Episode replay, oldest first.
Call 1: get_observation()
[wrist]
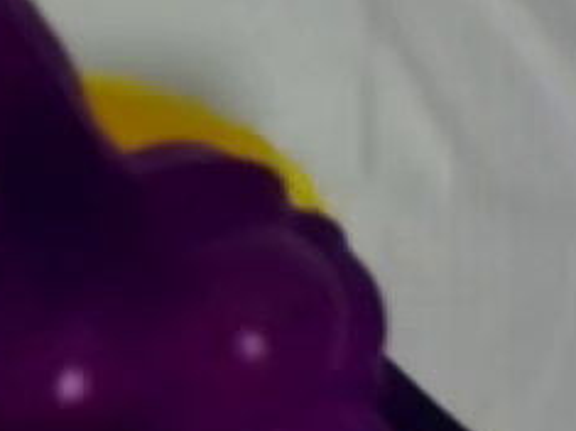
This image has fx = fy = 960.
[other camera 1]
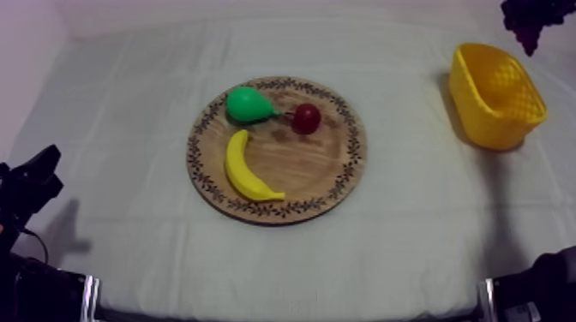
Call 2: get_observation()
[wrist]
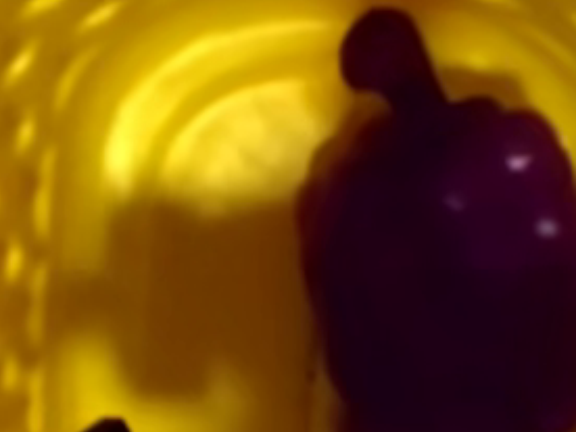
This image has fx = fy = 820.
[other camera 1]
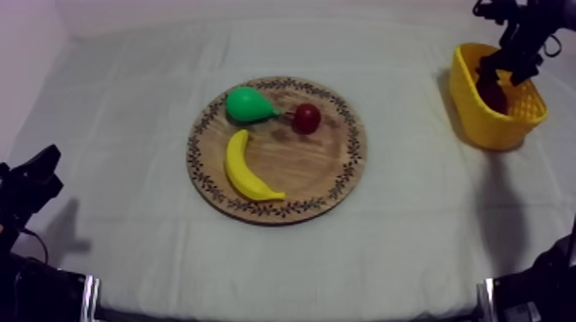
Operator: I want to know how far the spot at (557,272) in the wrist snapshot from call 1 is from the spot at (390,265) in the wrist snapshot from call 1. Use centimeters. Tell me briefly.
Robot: ~8.6 cm
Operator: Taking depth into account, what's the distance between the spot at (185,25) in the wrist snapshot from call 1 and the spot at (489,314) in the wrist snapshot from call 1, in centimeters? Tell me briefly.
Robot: Roughly 17.7 cm.
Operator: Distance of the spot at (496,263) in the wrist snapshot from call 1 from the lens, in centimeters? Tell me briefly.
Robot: Close to 41.0 cm.
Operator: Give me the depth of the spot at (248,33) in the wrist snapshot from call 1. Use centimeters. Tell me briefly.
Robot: Its depth is about 38.0 cm.
